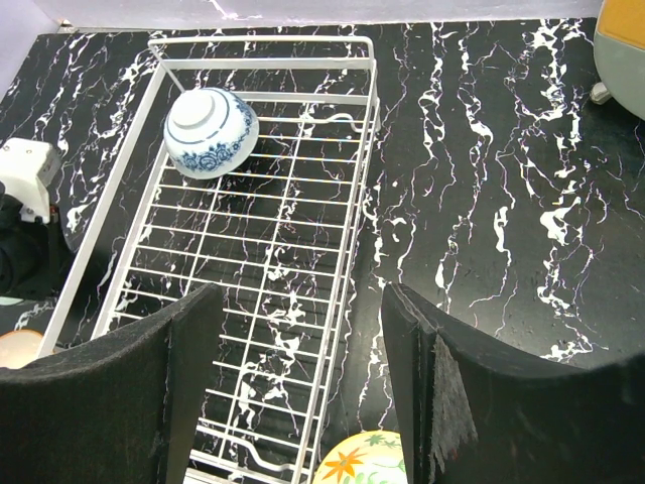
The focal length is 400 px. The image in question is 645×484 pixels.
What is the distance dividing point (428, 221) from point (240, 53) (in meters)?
0.392

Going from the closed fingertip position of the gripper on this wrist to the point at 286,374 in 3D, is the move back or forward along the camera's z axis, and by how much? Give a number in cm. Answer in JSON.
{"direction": "forward", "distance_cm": 26.2}

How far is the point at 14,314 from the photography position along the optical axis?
51.0 centimetres

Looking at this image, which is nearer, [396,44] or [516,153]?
[516,153]

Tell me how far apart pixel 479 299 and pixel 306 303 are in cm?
17.9

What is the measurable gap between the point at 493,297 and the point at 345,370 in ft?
0.543

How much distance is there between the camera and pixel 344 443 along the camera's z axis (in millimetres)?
328

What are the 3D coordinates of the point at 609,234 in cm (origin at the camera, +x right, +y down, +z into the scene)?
(28.7, -1.1, 39.3)

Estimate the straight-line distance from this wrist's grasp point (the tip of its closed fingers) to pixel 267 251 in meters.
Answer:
0.323

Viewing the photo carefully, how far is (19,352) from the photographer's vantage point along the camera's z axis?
444 millimetres

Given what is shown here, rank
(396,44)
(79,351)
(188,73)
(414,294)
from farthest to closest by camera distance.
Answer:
(188,73)
(396,44)
(414,294)
(79,351)

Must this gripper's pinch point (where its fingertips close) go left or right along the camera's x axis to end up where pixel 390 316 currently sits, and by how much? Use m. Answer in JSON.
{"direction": "right", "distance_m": 0.031}

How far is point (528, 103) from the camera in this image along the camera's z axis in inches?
18.32

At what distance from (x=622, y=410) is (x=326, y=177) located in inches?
17.97

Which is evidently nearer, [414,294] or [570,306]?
[414,294]

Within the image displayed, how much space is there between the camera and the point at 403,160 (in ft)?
1.550

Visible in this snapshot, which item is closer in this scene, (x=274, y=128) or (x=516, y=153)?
(x=516, y=153)

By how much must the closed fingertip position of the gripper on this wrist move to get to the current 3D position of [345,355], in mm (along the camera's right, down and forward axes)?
(31, 95, 257)

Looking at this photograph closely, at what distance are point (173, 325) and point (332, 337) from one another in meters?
0.327

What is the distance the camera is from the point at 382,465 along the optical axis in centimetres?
35.2

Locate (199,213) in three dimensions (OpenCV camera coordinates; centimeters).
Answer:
(-15.9, -4.2, 50.6)

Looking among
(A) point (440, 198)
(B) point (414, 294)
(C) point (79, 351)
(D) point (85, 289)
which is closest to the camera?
(C) point (79, 351)

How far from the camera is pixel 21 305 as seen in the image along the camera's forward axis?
1.683ft

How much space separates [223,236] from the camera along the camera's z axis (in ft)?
1.583

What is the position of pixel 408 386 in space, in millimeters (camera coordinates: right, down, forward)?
(24, 40, 112)

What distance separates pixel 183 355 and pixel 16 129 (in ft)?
2.439

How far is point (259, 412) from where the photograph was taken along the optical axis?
15.84 inches
